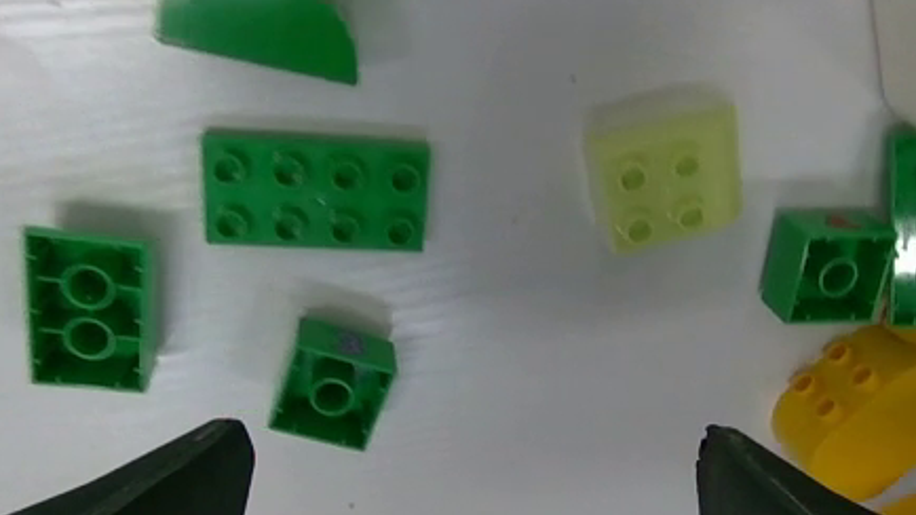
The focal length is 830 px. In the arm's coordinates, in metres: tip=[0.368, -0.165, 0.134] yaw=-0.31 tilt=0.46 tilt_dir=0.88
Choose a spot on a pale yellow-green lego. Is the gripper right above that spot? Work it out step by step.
Pale yellow-green lego: pixel (665, 174)
Spot straight below the gripper: (408, 244)
Offset right in the image ≈ 0.074 m
Offset up in the image ≈ 0.022 m
Image right, in the arm's axes = (cos(yaw), sin(yaw)) = (cos(-0.31), sin(-0.31)) = (0.952, -0.305)
Image up, in the arm's axes = (-sin(yaw), cos(yaw)) = (0.305, 0.952)
Move = offset right * image right + offset up * image up = 0.074 * (0.952, -0.305) + 0.022 * (0.305, 0.952) = (0.077, -0.002) m
New position = tip + move = (0.368, -0.165) + (0.077, -0.002) = (0.445, -0.167) m
Distance to move = sqrt(0.077^2 + (-0.002)^2) = 0.077 m
Lined up (within 0.02 m)? 0.077 >= 0.02, so no
